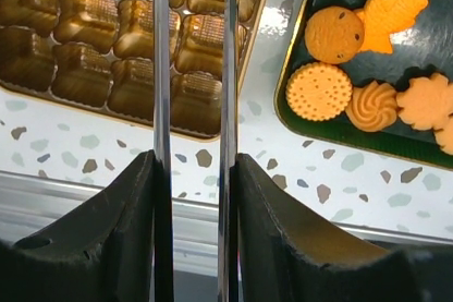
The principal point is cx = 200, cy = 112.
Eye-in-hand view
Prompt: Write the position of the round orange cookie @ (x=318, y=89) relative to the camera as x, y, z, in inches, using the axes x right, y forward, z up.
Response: [3.5, 12.7, 0.7]

